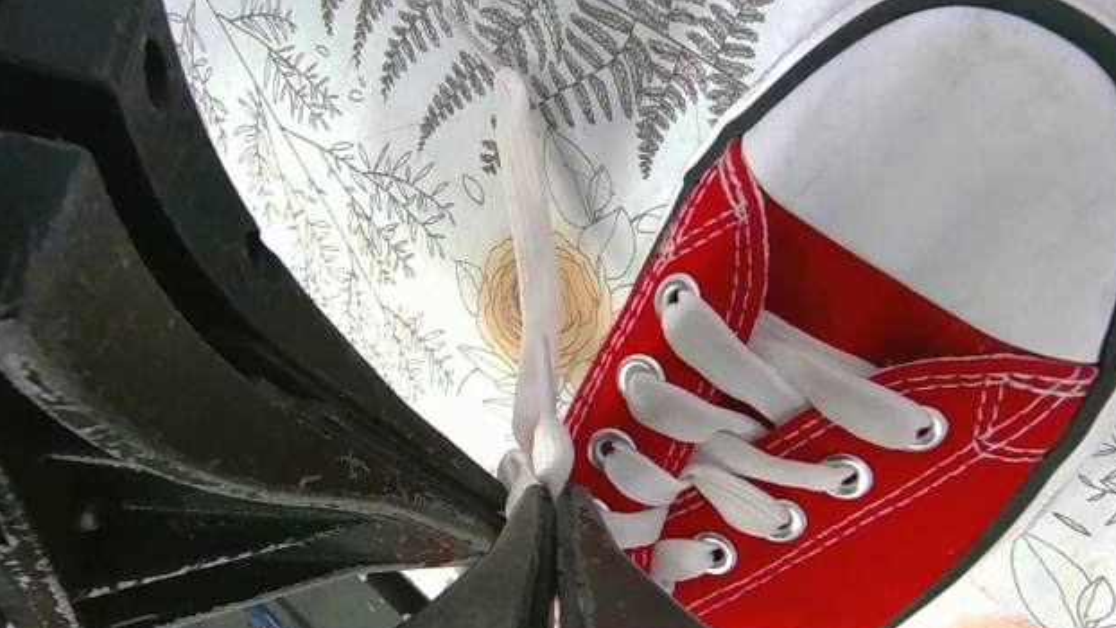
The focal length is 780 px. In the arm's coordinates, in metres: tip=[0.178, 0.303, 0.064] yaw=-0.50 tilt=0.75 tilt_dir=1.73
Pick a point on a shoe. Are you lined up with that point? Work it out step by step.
Shoe: at (905, 298)
Spot straight below the gripper: (675, 415)
Error right in the image ~ 0.055 m
Error up in the image ~ 0.040 m
Image right, in the arm's axes = (cos(yaw), sin(yaw)) = (cos(-0.50), sin(-0.50)) = (0.878, -0.479)
Image up, in the arm's axes = (-sin(yaw), cos(yaw)) = (0.479, 0.878)
Move = error right * image right + error up * image up = 0.055 * (0.878, -0.479) + 0.040 * (0.479, 0.878) = (0.067, 0.009) m
Target = tip + move = (0.178, 0.303) + (0.067, 0.009) = (0.245, 0.312) m
Distance to move = sqrt(0.067**2 + 0.009**2) = 0.068 m
Lined up (within 0.02 m)? 0.068 >= 0.02, so no
